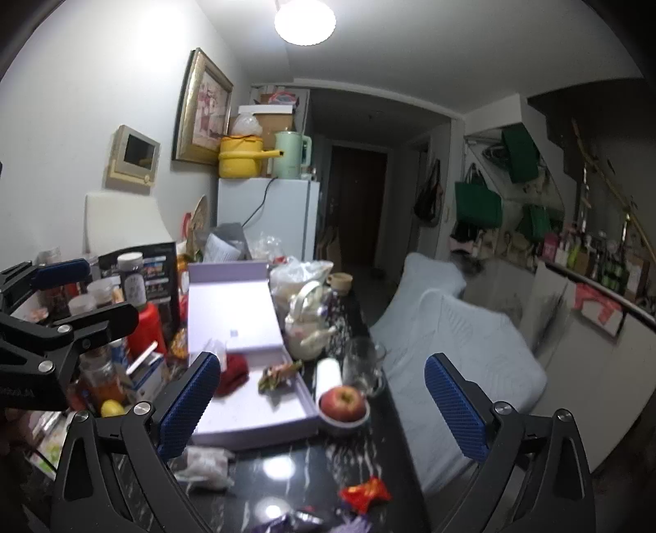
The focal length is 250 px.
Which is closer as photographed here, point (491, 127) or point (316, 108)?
point (491, 127)

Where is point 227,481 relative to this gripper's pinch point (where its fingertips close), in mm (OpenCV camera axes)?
(-135, 247, 124)

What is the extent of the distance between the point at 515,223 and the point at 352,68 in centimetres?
194.2

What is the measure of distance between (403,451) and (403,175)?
3.590 metres

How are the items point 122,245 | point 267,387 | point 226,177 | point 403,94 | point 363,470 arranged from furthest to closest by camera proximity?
point 403,94 > point 226,177 > point 122,245 > point 267,387 > point 363,470

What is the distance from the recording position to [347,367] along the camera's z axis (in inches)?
19.45

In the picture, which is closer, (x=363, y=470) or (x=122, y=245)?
(x=363, y=470)

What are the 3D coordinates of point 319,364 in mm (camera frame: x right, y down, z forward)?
(-7, 197, 570)

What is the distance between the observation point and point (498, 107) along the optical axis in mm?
1086

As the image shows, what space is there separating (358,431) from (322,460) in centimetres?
9.8

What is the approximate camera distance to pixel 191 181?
3.220ft

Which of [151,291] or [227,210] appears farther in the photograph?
[227,210]

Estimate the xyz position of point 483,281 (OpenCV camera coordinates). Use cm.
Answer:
(150.7, 1.4, 203.3)

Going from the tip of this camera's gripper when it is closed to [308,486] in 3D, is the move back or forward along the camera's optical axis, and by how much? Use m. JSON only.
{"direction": "forward", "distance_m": 0.164}

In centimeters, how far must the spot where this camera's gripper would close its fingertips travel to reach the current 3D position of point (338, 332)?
64.9

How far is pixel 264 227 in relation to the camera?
120.3 cm

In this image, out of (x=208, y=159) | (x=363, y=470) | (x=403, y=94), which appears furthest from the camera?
(x=403, y=94)

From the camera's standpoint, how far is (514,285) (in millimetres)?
1763

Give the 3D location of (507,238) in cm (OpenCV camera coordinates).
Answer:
(173.6, -38.7, 189.2)

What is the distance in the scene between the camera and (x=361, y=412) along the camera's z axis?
386 millimetres

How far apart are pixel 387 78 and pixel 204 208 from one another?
4.867ft

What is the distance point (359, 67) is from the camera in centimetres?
118.6

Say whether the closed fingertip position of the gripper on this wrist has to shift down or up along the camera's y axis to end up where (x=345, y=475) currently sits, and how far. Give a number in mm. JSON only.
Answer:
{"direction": "down", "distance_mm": 279}

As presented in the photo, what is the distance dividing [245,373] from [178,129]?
0.887 meters

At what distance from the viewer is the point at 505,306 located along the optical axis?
5.978ft

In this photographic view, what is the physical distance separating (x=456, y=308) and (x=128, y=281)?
0.758 meters

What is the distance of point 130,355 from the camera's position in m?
0.403
